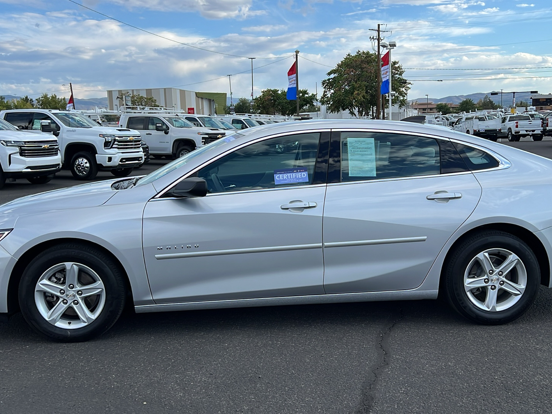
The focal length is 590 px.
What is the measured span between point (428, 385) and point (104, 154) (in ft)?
48.5

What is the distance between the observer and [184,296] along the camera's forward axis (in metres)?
4.31

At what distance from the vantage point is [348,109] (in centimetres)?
6917

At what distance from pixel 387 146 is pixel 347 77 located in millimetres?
64418

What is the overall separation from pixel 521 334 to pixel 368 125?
1.95 m

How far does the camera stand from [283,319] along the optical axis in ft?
15.6

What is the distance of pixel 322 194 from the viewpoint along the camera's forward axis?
14.2 feet

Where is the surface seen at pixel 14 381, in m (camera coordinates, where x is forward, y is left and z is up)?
(3.75, 1.66, -1.11)

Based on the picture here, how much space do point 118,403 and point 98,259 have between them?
115cm

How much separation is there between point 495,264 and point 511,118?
37.5 m

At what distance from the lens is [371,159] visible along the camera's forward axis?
4.51 meters

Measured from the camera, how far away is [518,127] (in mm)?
36915

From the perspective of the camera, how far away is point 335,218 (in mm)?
4258

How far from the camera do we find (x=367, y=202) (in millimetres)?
4313

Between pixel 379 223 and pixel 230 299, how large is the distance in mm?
1234

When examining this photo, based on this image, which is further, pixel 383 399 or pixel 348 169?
pixel 348 169

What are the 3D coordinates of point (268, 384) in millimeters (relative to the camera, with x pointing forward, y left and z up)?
(3607, 43, -1092)

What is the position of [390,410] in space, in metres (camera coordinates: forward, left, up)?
(3.26, -0.64, -1.13)

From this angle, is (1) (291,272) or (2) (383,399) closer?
(2) (383,399)

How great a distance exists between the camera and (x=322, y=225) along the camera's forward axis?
426 centimetres

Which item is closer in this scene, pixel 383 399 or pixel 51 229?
pixel 383 399
